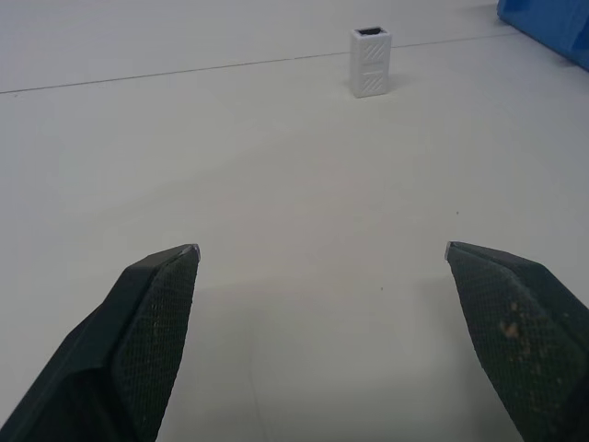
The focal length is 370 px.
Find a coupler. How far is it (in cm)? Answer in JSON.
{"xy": [370, 62], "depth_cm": 21.0}
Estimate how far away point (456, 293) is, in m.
0.114
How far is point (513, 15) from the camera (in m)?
0.277
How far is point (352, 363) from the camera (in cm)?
10.6
